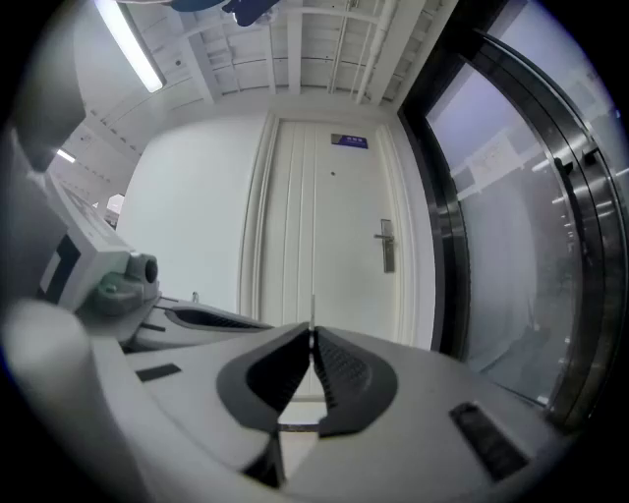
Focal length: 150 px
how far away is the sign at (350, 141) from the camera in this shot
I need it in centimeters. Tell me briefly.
Looking through the camera, the sign at (350, 141) is about 94.8 centimeters away.
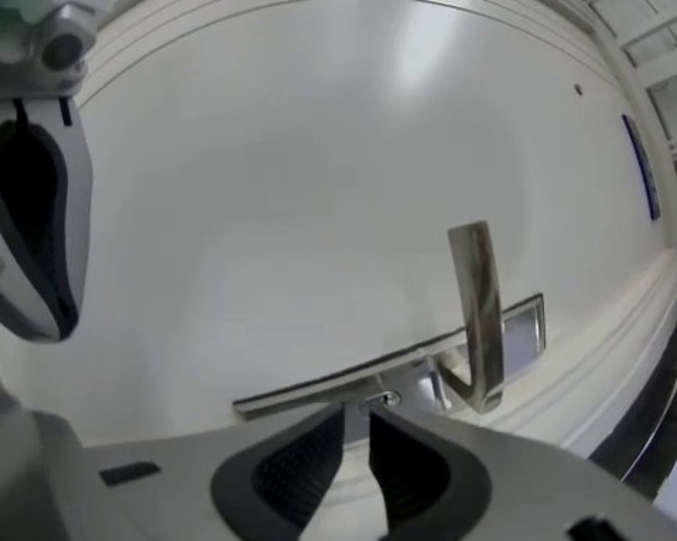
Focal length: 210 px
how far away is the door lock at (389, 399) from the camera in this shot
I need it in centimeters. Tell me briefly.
Looking through the camera, the door lock at (389, 399) is about 14.9 centimeters away.
